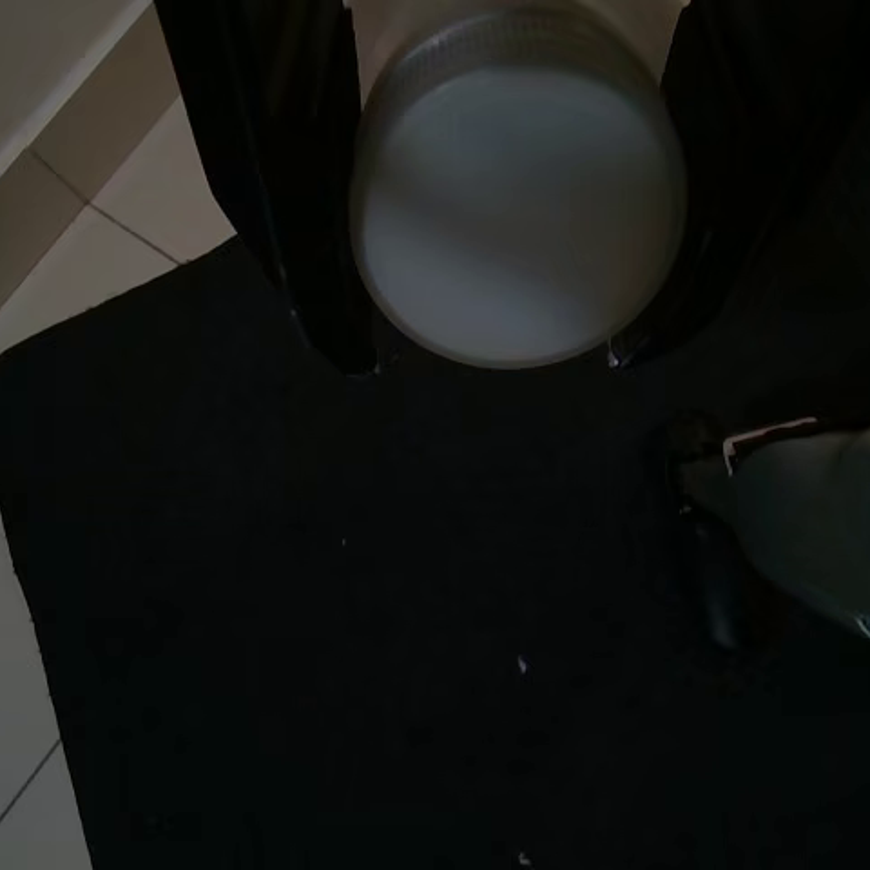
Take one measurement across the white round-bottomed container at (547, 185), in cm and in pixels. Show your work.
Physical size ≈ 3.5 cm
Edge pixels: (352, 185), (684, 185)
Size in pixels = 684 - 352 = 332 px
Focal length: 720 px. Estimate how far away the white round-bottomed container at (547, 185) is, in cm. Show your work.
Depth = focal length * physical size / size in pixels = 720 * 3.5 / 332 = 7.6 cm
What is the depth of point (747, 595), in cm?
53.1
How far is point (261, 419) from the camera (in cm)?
62.4
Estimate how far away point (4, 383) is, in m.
0.681
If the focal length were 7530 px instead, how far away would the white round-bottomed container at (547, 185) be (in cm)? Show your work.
Depth = focal length * physical size / size in pixels = 7530 * 3.5 / 332 = 79.4 cm
